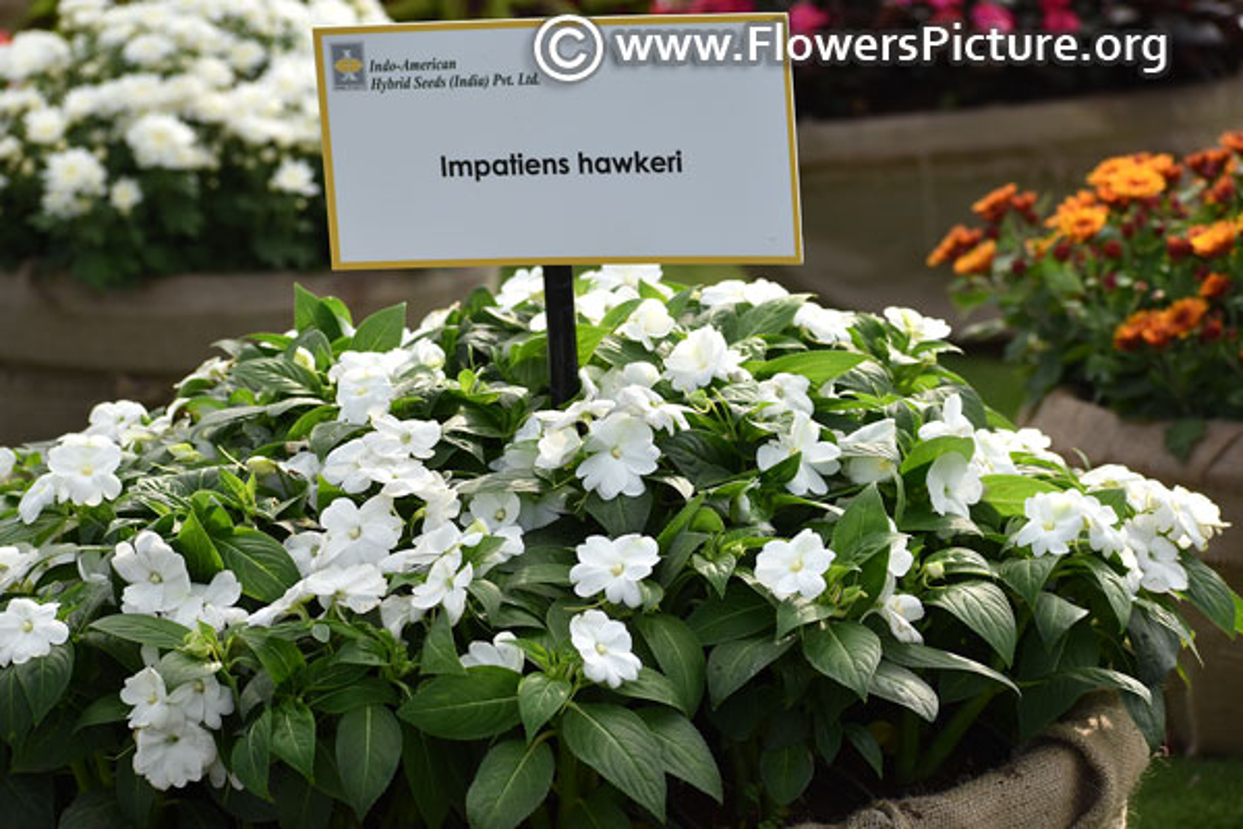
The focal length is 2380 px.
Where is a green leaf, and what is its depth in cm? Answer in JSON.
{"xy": [941, 662], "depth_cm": 143.2}
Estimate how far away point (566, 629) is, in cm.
143.1
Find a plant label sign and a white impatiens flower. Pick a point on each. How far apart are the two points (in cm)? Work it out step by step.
Plant label sign: at (552, 148), depth ~ 155.8 cm
White impatiens flower: at (614, 566), depth ~ 143.7 cm
Gap across the image ~ 26.9 cm
Depth gap = 155.8 - 143.7 = 12.1 cm
Straight-line distance = sqrt(gap across the image**2 + depth gap**2) = sqrt(26.9**2 + 12.1**2) = 29.5 cm
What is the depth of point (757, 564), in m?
1.443
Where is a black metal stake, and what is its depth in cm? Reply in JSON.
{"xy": [562, 332], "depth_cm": 159.4}
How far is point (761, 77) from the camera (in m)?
1.525
